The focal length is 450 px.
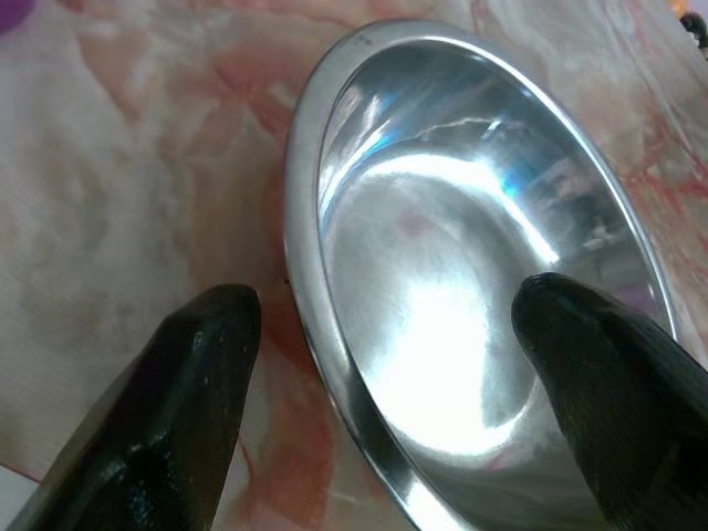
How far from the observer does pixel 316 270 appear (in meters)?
0.091

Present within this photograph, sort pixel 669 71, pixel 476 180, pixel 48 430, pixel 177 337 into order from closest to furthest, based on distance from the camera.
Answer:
pixel 177 337 → pixel 48 430 → pixel 476 180 → pixel 669 71

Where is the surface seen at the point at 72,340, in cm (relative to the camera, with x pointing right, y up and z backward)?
(-6.4, -1.6, -10.0)

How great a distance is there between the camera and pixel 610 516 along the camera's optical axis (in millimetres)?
71

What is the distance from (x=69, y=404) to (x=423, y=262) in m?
0.115

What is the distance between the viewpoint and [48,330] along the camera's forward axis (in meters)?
0.098

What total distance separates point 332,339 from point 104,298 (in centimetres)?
5.9

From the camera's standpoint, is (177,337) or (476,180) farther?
(476,180)

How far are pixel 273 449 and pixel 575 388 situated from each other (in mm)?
75

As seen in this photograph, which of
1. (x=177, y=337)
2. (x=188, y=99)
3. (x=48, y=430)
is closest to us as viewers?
(x=177, y=337)

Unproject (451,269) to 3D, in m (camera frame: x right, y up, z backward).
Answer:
(0.037, -0.001, -0.173)

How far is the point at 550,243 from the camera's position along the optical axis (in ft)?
0.636

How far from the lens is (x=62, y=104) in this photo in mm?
117

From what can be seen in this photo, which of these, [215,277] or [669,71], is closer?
[215,277]

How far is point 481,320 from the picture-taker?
0.174m

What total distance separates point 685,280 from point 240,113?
0.331m

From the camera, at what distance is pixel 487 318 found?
175 mm

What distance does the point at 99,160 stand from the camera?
4.61 inches

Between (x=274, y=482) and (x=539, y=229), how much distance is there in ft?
0.480

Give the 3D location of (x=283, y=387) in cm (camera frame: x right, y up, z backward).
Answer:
(-2.0, -3.3, -12.3)

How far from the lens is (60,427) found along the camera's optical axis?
0.094m

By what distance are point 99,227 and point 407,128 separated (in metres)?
0.106

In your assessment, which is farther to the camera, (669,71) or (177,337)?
(669,71)
